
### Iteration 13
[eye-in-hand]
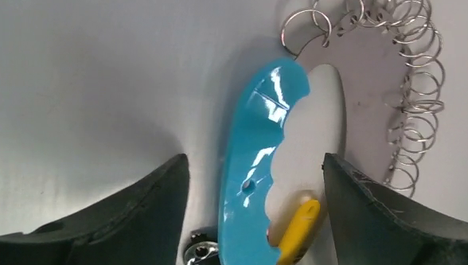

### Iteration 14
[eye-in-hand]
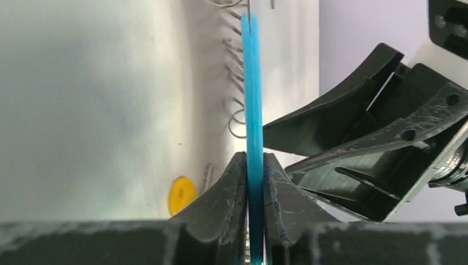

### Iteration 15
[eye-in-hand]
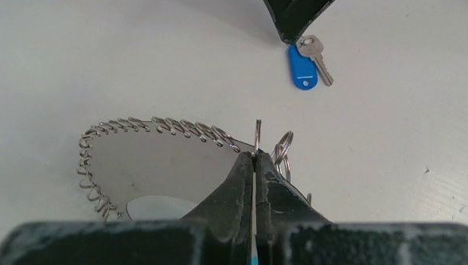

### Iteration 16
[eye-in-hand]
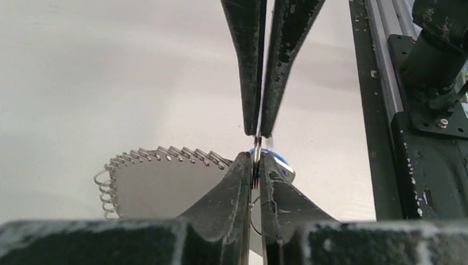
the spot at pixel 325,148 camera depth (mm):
355
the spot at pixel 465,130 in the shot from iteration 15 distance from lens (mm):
277
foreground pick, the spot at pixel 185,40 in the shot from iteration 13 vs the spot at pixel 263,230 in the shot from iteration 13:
spot at pixel 185,40 in the shot from iteration 13
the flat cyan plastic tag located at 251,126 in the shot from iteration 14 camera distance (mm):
118
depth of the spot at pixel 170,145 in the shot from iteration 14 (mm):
169
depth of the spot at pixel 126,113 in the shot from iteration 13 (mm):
135
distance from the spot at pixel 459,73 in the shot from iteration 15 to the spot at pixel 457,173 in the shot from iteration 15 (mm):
95
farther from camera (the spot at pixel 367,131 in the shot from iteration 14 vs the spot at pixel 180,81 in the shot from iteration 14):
spot at pixel 367,131 in the shot from iteration 14
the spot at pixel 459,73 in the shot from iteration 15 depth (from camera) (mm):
295
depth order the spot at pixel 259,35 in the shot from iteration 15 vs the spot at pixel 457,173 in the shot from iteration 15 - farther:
spot at pixel 259,35 in the shot from iteration 15
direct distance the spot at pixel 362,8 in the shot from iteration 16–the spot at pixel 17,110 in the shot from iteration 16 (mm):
542
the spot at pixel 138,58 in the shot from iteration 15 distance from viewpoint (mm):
319
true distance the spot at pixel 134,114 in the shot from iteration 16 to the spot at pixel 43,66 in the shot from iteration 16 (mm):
143
